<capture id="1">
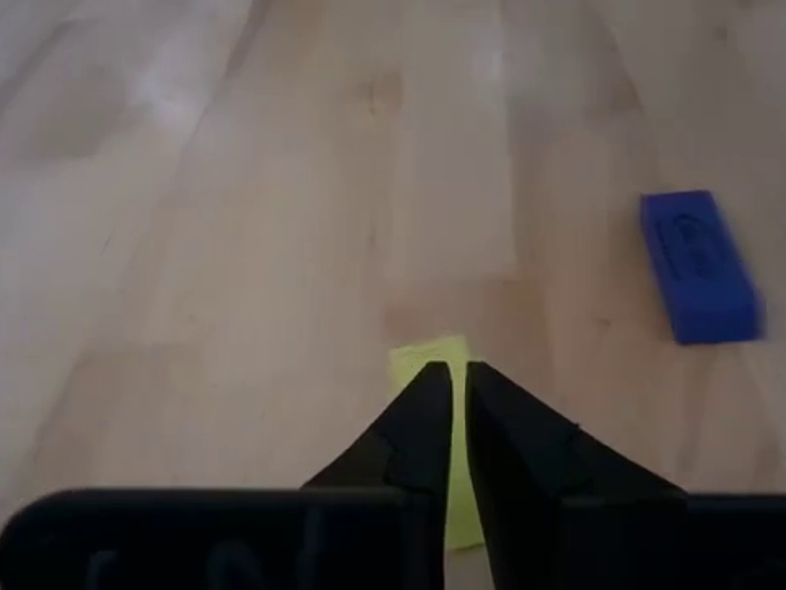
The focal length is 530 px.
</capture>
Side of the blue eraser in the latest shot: right.
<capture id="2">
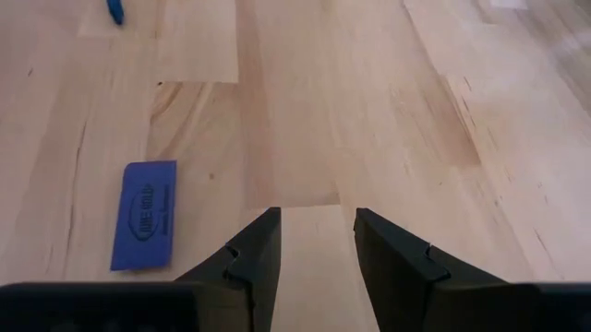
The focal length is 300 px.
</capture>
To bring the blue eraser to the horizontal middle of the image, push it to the right.
